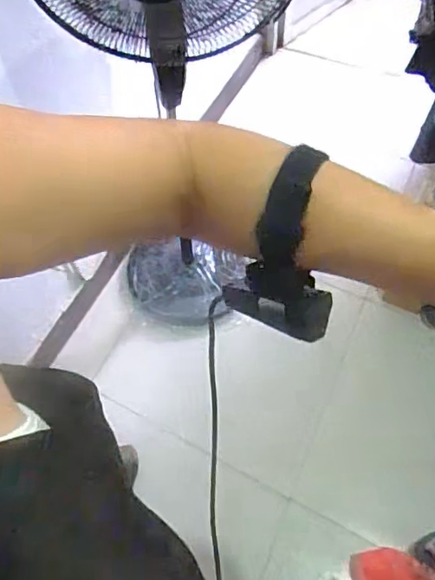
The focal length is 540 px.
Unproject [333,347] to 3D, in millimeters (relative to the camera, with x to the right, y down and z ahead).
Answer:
(334, 158, 1648)

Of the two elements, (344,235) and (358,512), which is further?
(358,512)

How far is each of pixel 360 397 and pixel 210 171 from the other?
4.502 feet

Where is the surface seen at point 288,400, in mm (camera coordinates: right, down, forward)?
(201, 311, 1659)

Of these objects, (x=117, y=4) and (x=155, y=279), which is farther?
(x=155, y=279)

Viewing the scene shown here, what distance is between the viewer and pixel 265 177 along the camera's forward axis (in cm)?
32.8

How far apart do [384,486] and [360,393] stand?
0.237m

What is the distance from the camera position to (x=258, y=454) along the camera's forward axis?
1632mm

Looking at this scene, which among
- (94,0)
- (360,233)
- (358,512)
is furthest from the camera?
(358,512)

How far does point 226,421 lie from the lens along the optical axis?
1686mm

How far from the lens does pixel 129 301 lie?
5.514 feet

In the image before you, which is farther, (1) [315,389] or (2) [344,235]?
(1) [315,389]

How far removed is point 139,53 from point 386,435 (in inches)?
46.83

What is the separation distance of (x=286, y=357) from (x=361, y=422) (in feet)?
0.875

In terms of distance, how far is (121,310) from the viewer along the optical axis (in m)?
1.621

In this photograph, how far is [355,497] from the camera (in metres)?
1.514

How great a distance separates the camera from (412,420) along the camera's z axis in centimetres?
153.0

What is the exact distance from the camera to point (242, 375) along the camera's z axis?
169.5 cm

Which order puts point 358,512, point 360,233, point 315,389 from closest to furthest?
point 360,233, point 358,512, point 315,389

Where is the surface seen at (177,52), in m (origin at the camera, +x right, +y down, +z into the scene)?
(-0.068, -0.402, 0.854)

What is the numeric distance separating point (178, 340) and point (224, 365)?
0.607 ft

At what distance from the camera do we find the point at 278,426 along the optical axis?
1648mm

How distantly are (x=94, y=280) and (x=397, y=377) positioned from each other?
89.0 cm
